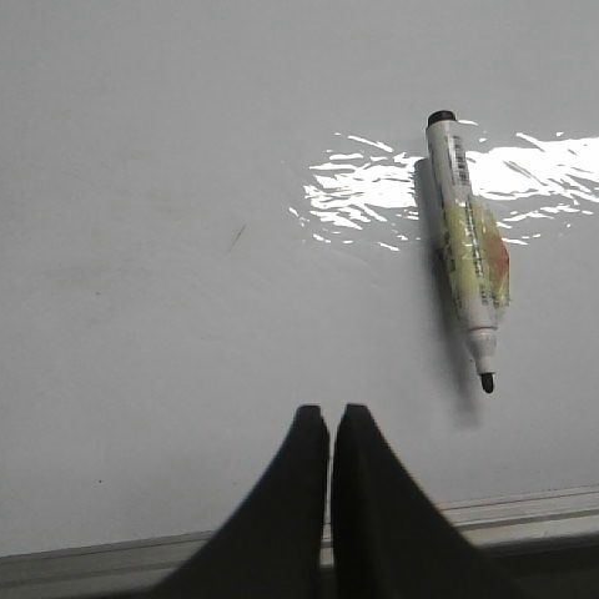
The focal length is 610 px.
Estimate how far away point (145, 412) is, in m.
0.255
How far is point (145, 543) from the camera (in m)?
0.236
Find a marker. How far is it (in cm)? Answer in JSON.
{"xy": [476, 256], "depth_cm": 26.2}
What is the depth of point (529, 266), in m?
0.286
